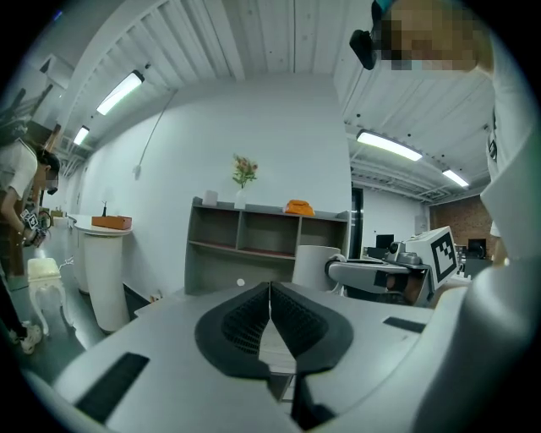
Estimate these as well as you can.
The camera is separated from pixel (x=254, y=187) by 811 mm.
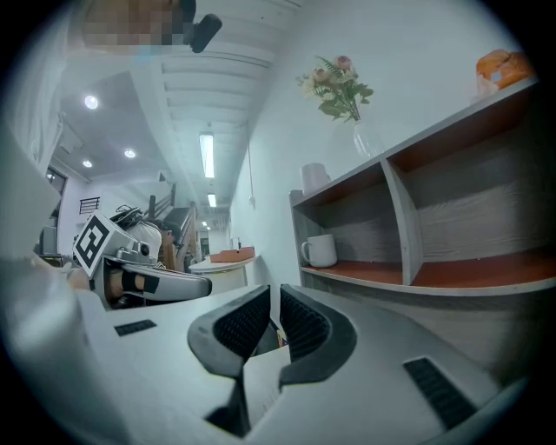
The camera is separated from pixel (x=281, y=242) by 894 mm.
